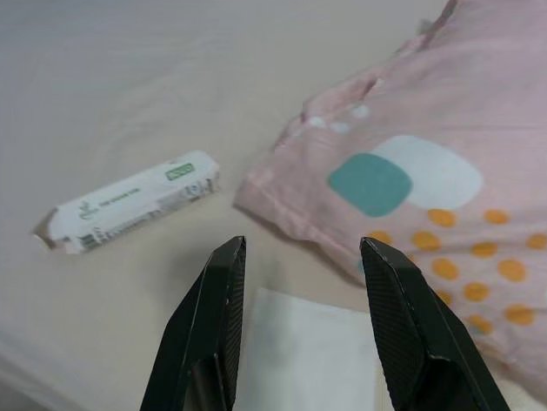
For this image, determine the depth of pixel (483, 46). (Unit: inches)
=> Around 12.1 in
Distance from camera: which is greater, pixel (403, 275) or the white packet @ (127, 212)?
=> The white packet @ (127, 212)
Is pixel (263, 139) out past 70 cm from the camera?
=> No
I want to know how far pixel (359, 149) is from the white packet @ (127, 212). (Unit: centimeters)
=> Around 20.1 cm
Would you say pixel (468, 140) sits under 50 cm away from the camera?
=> Yes
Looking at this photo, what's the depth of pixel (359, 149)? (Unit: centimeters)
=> Around 27.4 cm
